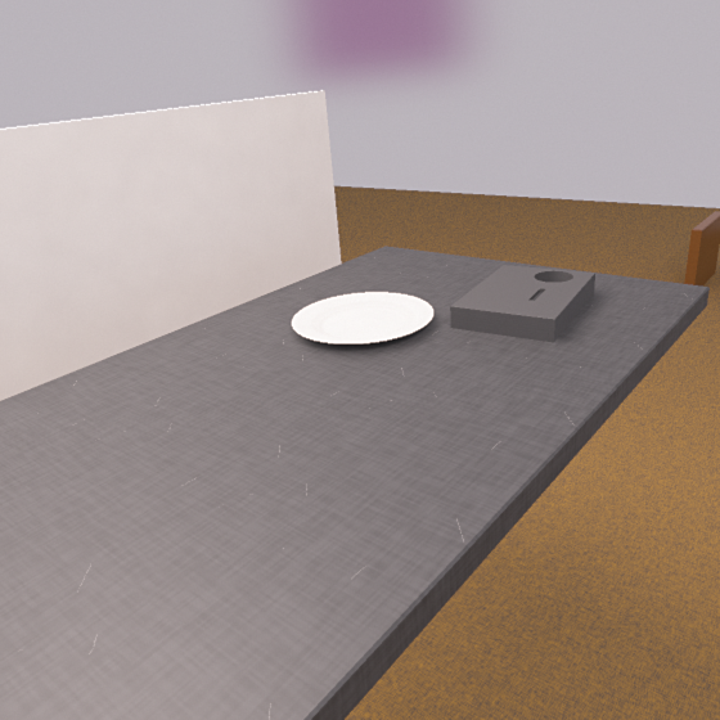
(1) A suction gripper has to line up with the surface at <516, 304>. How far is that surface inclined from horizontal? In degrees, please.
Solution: 0 deg.
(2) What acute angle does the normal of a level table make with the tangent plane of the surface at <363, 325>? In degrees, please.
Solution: 90 deg.
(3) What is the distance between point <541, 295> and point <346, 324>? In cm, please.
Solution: 25 centimeters.
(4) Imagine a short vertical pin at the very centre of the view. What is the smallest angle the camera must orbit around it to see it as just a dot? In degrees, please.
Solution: 66 deg.
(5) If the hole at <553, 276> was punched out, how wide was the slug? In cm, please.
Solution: 5 centimeters.
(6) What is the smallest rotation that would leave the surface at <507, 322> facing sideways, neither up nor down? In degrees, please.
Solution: 0 deg.
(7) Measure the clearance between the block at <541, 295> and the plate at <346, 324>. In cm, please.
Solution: 2 centimeters.
